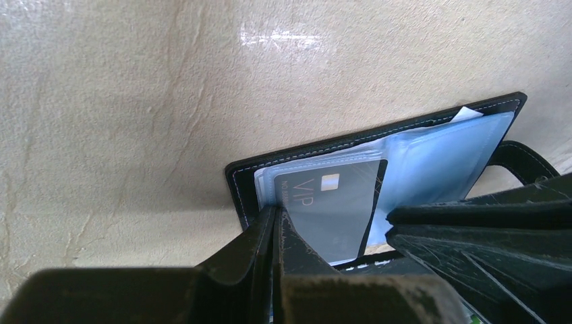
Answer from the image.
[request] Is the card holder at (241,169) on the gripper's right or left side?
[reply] left
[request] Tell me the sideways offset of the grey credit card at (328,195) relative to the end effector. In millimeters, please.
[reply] right by 27 mm
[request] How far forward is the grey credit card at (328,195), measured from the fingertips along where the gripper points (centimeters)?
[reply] 0.6 cm
